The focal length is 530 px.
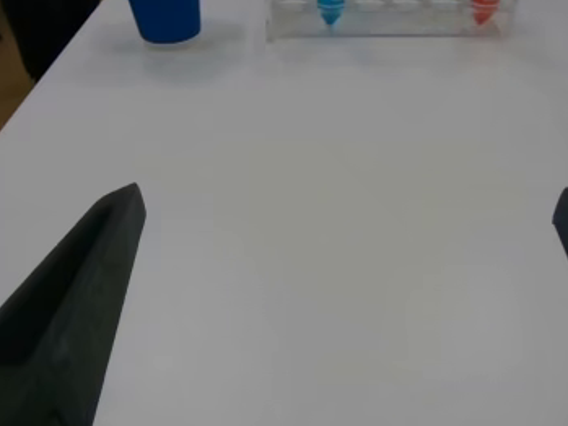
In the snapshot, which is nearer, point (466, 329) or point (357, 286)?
point (466, 329)

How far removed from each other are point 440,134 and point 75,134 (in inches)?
10.84

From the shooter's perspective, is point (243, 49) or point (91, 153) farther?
point (243, 49)

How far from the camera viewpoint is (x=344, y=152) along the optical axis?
377mm

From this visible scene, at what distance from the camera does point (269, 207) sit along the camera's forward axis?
336mm

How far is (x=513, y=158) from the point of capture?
0.36m

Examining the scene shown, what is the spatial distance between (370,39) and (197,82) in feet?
0.57

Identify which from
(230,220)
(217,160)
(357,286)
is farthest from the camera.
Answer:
(217,160)

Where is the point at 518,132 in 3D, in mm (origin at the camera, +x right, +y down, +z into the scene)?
(177, -61, 388)

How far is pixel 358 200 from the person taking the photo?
33.8 centimetres

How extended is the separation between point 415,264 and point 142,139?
223 mm

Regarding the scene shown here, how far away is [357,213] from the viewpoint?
0.33m

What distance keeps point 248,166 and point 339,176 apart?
0.06m

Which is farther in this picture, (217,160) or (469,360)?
(217,160)

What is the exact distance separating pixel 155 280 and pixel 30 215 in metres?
0.11

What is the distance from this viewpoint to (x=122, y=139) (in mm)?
399

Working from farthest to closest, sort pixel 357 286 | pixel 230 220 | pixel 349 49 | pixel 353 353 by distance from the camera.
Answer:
pixel 349 49, pixel 230 220, pixel 357 286, pixel 353 353

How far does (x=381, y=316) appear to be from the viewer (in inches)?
10.65

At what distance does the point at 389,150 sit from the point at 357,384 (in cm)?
18.8

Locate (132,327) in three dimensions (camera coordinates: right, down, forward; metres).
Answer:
(-0.078, 0.059, 0.272)

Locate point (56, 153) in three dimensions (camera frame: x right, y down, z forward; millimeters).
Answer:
(-165, -43, 389)

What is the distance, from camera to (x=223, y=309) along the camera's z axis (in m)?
0.28

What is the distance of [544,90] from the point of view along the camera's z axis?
43.2 cm
